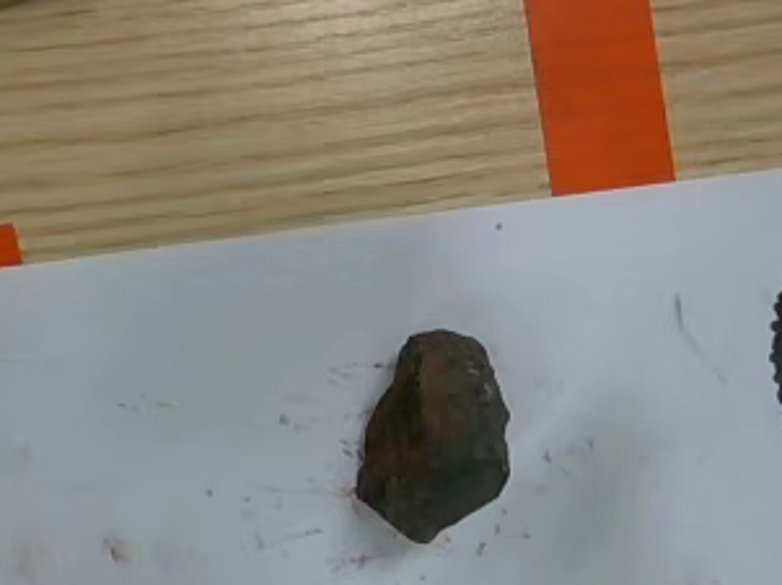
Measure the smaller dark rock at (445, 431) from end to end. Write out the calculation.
Actual size ≈ 2.8 cm
Endpoints: (400, 532), (483, 351)
Apparent size = √((483 - 400)² + (532 - 351)²) = 199 px
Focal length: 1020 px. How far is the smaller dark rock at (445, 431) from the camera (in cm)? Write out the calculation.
Depth = focal length · actual size / apparent size = 1020 · 2.8 / 199 = 14.4 cm
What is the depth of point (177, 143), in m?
0.154
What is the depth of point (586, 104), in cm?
15.8
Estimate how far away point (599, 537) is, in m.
0.155
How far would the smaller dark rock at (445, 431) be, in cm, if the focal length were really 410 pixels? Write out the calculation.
Depth = focal length · actual size / apparent size = 410 · 2.8 / 199 = 5.8 cm
